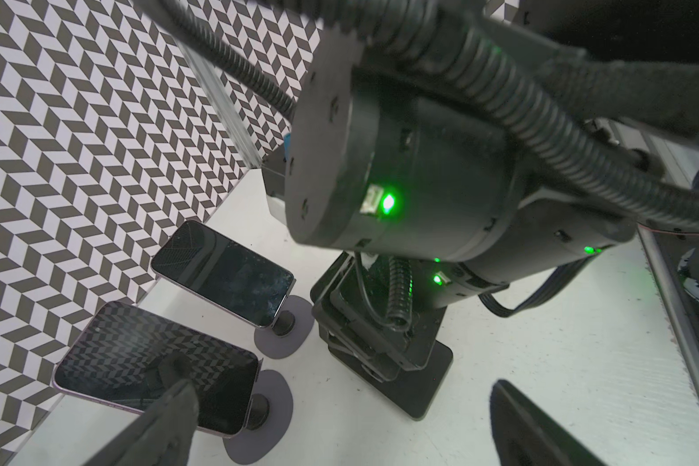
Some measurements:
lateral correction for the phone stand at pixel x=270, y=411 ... 7.1 centimeters left
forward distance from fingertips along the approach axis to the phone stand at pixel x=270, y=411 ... 14.4 centimeters
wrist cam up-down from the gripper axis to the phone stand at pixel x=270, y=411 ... 22.9 centimeters down
